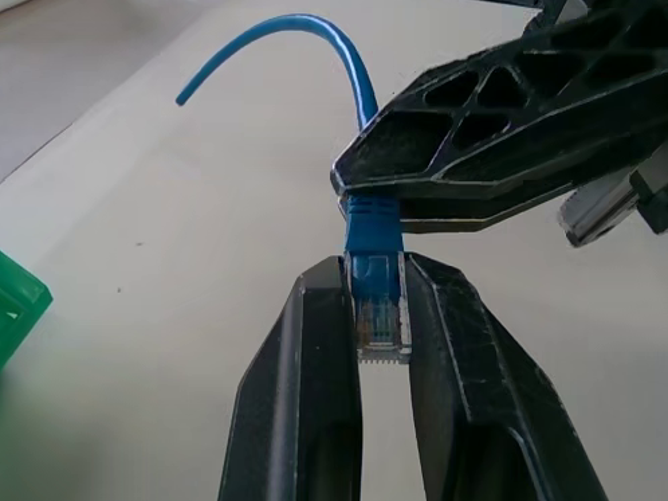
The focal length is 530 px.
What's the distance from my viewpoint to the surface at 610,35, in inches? 4.0
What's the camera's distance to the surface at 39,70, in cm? 36.0
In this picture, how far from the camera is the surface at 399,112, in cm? 10.3
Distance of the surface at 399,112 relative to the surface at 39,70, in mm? 350
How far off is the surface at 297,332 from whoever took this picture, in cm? 7.3
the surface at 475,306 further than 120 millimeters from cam no
